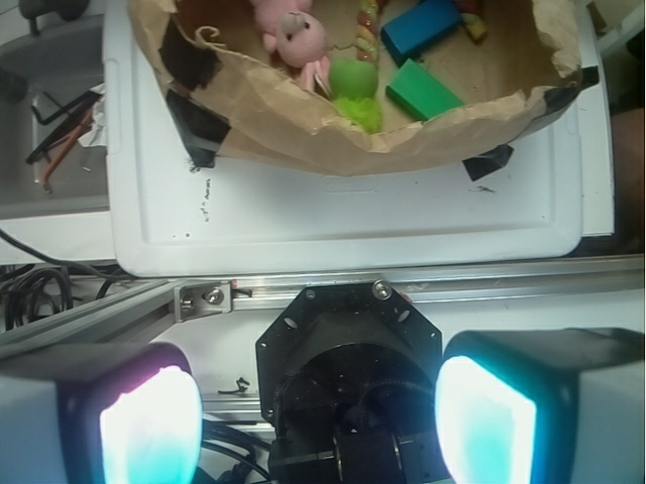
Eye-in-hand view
### Please determine how far apart the surface at <302, 179> and the surface at <355, 87> are. Reply in plain English.
About 3.3 inches apart.

### From where this photo was taken, how far away is the surface at <355, 87>? Reply in plain English.
It's about 9.0 inches away.

### Taking the surface at <356, 109> as the reference, how far behind it is the surface at <258, 295> in depth? Reply in plain English.
About 2.2 inches.

### Determine whether the surface at <302, 179> is located at a distance greater than 7 inches from the camera. Write 1 for yes and 0 for no.
1

### distance from camera to the surface at <448, 56>? Reply in plain English.
Close to 9.8 inches.

### distance the surface at <448, 56> and the surface at <258, 295>
Reply in plain English.
About 9.7 inches.

### Distance of the surface at <74, 285> from the lens? Reply in plain English.
12.0 inches or so.

